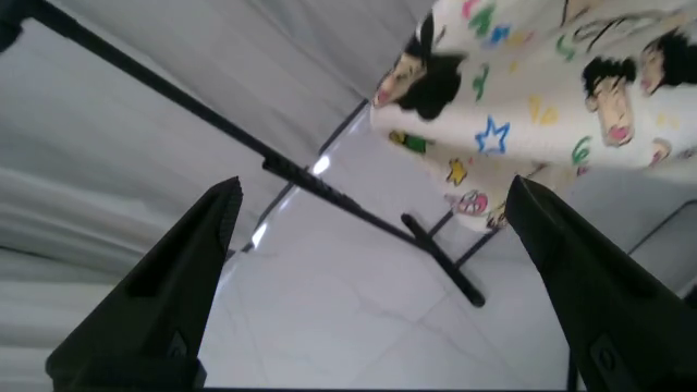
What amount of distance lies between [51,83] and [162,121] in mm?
328

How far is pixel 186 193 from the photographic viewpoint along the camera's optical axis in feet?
4.98

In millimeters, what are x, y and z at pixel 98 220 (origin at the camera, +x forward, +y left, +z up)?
(1379, 969, -90)

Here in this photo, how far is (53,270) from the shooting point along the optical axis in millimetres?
1351

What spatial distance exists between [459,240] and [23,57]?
141.6 centimetres

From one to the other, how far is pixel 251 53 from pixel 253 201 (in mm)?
685

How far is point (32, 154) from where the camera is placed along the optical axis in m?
1.14

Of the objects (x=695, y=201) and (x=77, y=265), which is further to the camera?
(x=77, y=265)

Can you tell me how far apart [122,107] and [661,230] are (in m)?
1.62

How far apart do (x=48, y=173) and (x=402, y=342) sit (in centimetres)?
128.5

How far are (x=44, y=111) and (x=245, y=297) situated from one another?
41.48 inches

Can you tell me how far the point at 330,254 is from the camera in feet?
4.77

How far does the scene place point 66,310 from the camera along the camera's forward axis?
5.371 ft

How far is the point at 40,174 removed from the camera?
3.748 feet

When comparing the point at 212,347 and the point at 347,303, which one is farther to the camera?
the point at 212,347

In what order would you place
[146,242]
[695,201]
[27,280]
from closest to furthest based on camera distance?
1. [695,201]
2. [27,280]
3. [146,242]

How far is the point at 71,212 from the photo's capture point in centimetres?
131.1

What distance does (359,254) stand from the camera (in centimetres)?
136.3

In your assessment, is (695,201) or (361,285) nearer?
(695,201)

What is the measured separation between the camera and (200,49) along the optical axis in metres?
1.24

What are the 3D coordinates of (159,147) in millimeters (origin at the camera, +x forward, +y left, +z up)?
(1360, 717, 193)

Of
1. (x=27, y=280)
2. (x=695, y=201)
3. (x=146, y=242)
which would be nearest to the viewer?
(x=695, y=201)

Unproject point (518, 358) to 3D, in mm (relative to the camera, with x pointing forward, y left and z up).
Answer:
(918, -453, -422)
